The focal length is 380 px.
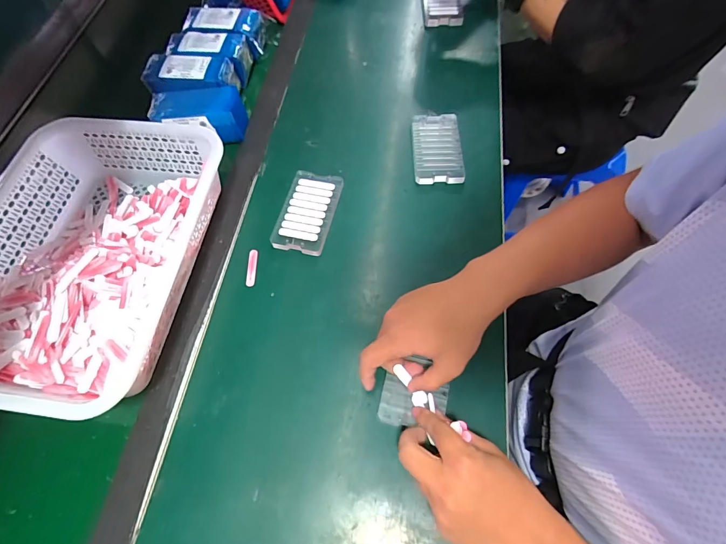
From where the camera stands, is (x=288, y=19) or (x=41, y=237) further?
(x=288, y=19)

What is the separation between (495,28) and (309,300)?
60.9 cm

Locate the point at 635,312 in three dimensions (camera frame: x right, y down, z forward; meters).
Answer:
(0.207, 0.031, 0.286)

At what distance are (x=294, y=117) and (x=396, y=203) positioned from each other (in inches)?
8.90

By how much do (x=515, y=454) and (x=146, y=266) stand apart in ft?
1.565

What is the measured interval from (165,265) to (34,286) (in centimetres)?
14.7

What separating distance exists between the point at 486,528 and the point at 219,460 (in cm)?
25.5

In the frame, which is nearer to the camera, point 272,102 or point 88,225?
point 88,225

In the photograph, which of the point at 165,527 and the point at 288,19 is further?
the point at 288,19

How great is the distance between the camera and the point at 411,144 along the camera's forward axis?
0.570 metres

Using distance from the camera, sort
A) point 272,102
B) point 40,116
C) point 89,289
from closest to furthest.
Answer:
point 89,289
point 272,102
point 40,116

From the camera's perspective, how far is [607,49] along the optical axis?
1.793 ft

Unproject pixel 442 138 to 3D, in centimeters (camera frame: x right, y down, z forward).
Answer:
(11.8, -19.9, 56.0)

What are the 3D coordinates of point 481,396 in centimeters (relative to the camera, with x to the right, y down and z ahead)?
(12.3, 12.8, 38.8)

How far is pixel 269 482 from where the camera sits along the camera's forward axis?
0.371 m

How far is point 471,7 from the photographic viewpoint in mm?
727

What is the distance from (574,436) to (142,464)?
42.1cm

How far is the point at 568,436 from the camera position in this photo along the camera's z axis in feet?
1.120

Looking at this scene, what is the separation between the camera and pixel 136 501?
0.378 metres

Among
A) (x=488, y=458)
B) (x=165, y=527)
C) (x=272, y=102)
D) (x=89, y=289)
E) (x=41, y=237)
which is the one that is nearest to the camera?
(x=488, y=458)

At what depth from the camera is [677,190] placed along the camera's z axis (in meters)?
0.331

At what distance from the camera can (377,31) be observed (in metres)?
0.704

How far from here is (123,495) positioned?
381mm
